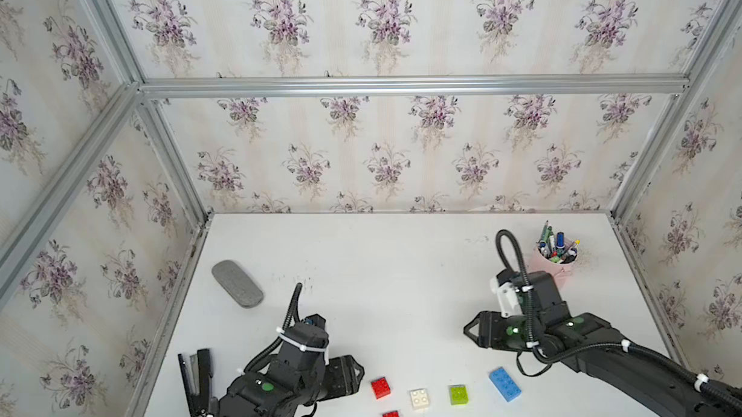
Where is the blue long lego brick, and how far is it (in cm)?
(509, 388), 89.5 cm
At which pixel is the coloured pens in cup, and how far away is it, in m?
(552, 245), 1.026 m
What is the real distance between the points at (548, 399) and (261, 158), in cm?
88.1
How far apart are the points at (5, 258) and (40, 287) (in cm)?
11.6
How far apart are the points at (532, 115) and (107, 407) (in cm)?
110.9
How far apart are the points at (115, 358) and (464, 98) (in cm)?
94.2
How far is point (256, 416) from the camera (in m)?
0.554
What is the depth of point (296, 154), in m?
1.116
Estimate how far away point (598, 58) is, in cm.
95.2
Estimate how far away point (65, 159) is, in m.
0.758
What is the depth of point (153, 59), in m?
0.921
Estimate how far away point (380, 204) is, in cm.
122.9
